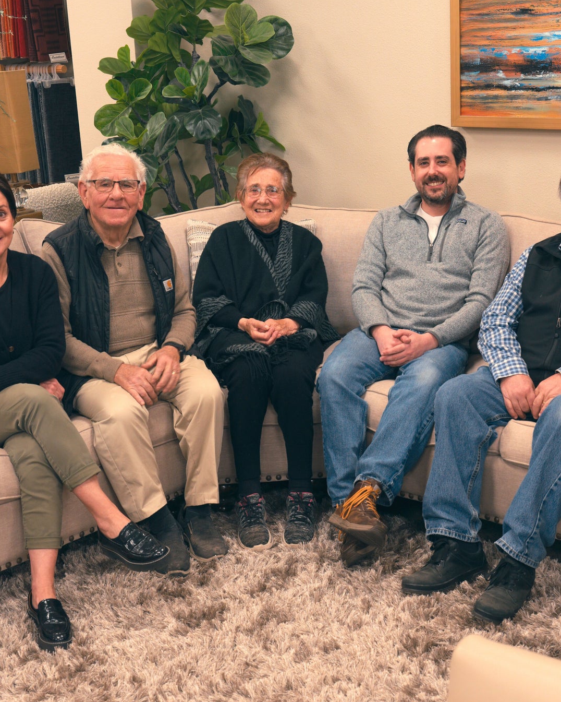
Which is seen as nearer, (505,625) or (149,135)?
(505,625)

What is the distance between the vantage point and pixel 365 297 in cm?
296

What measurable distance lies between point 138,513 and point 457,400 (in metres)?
0.98

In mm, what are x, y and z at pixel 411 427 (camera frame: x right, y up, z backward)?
(380, -221, -2523)

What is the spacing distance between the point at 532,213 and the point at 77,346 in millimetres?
1790

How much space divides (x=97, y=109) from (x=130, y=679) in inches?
118

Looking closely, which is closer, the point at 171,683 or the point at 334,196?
the point at 171,683

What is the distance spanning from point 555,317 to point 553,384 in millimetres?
238

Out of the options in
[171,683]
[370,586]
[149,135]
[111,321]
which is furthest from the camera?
[149,135]

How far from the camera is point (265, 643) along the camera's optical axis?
2.16 meters

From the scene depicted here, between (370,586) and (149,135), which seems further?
(149,135)

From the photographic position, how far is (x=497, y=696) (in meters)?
1.15

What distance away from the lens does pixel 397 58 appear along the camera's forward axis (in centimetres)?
355

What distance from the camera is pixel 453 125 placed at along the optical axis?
11.2ft

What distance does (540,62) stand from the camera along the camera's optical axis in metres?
3.12

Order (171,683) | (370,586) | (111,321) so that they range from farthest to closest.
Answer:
(111,321) > (370,586) > (171,683)

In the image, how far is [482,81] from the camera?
10.8ft

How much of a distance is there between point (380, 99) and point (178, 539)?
2.07m

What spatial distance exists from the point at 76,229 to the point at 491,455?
1.46 metres

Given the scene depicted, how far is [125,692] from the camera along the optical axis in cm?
200

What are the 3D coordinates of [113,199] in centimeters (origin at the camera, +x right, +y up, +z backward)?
(-53, 48, -275)

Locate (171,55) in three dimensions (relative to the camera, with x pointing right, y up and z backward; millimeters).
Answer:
(-482, 1303, -3818)

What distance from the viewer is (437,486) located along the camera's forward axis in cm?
241
